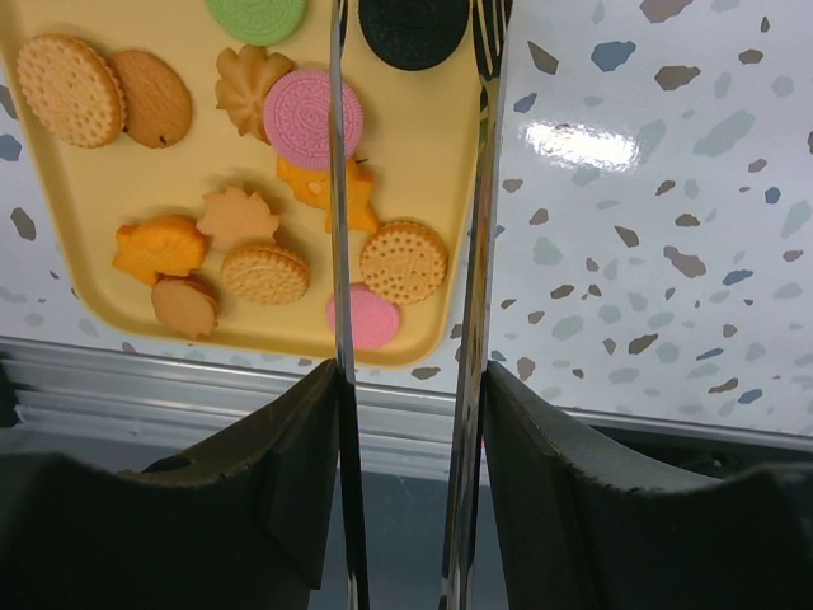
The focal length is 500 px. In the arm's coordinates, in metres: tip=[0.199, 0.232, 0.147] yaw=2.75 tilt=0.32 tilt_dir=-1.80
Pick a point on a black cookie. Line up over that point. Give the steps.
Black cookie: pixel (413, 32)
Where the gripper would land: (428, 209)
Gap right in the picture ≈ -0.007 m
Gap up in the picture ≈ 0.084 m
Picture right, in the arm's axes = (cos(yaw), sin(yaw)) = (cos(2.75), sin(2.75)) = (-0.924, 0.382)
Picture up, in the arm's axes = (-sin(yaw), cos(yaw)) = (-0.382, -0.924)
Move = gap right * picture right + gap up * picture up = -0.007 * (-0.924, 0.382) + 0.084 * (-0.382, -0.924) = (-0.026, -0.080) m
New position = tip + move = (0.199, 0.232) + (-0.026, -0.080) = (0.173, 0.152) m
Distance to move = sqrt((-0.026)^2 + (-0.080)^2) = 0.084 m
Lined up before the move (within 0.02 m)? 0.084 >= 0.02, so no
